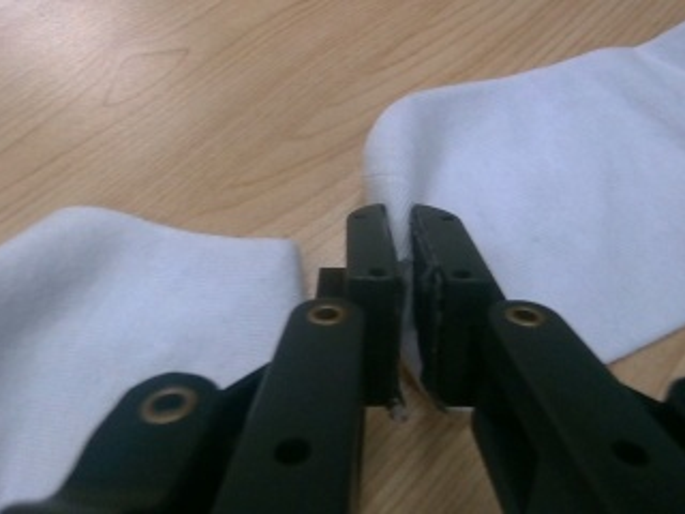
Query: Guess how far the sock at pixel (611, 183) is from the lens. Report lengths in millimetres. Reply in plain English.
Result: The distance between the lens and the sock at pixel (611, 183) is 112 millimetres.
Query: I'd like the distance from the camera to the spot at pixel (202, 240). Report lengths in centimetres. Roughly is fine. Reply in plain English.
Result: In this image, the depth of the spot at pixel (202, 240) is roughly 12 centimetres.
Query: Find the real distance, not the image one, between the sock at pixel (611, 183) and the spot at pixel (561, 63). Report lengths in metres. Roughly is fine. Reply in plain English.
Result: Measured in 3D, the distance from the sock at pixel (611, 183) to the spot at pixel (561, 63) is 0.05 metres.
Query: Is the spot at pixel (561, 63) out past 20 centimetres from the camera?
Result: nope
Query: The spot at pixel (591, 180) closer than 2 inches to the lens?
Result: nope
